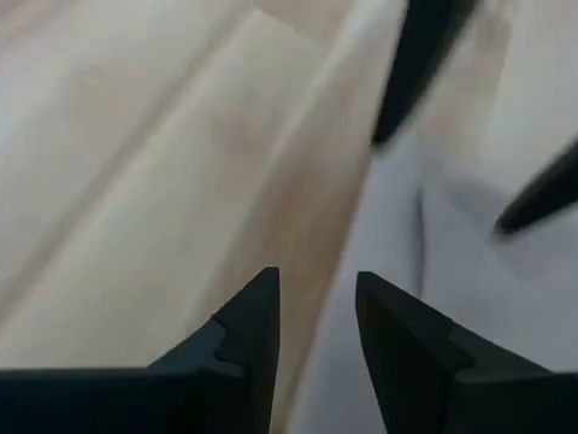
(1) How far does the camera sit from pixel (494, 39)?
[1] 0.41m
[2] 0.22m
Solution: 2
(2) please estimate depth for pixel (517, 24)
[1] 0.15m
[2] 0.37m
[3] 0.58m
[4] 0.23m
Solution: 4
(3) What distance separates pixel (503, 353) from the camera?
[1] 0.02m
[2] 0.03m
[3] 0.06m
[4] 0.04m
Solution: 3
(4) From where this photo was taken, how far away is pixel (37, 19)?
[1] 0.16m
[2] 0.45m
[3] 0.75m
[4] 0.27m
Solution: 1
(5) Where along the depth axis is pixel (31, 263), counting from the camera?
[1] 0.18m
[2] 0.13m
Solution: 2
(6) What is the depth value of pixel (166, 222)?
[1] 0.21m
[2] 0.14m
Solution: 2
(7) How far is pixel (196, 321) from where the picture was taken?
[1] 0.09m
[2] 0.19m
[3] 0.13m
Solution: 3
